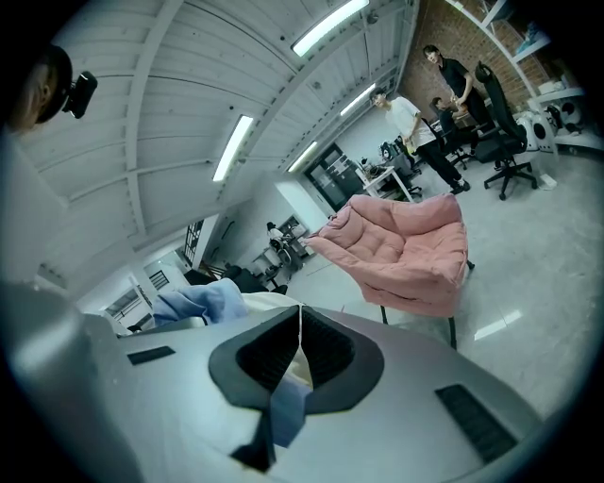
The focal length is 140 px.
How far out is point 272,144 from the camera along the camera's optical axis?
119.68 inches

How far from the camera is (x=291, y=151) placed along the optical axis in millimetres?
3945

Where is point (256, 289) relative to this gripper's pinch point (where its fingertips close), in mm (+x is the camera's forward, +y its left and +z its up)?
(1791, 652, -663)

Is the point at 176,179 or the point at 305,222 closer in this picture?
the point at 176,179

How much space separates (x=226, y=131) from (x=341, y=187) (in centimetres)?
416.1

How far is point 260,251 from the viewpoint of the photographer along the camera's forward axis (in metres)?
5.05

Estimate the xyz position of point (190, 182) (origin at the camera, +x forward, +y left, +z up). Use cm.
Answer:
(214.1, 208.8, 103.8)

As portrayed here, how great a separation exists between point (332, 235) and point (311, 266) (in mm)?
2535

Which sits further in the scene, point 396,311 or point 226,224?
point 226,224

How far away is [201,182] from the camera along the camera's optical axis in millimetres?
2395

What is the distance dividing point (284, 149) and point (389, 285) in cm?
420.6

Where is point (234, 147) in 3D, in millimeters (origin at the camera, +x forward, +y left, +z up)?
(1750, 992, 1319)

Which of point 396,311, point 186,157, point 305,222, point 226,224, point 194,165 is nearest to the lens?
point 396,311

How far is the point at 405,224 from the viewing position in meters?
0.79

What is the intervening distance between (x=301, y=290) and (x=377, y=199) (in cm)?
205.5

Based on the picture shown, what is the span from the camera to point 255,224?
4712 mm

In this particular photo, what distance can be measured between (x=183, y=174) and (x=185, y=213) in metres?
1.20

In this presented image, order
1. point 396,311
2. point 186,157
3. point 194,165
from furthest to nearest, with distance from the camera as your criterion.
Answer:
point 194,165 → point 186,157 → point 396,311

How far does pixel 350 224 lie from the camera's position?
94.2 centimetres

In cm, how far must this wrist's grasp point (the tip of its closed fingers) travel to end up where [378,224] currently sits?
99.6

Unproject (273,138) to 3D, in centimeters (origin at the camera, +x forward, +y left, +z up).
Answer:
(282.3, 67.6, 228.3)

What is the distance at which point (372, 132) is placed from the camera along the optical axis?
385.2cm

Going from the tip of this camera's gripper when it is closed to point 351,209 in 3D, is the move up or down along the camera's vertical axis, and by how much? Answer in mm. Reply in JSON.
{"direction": "up", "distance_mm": 267}

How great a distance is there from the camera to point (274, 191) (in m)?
4.05

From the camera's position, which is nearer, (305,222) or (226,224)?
(305,222)

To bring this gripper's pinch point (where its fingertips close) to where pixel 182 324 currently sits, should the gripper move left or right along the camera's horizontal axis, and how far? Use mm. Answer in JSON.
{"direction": "left", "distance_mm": 112}

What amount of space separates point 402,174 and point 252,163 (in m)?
3.29
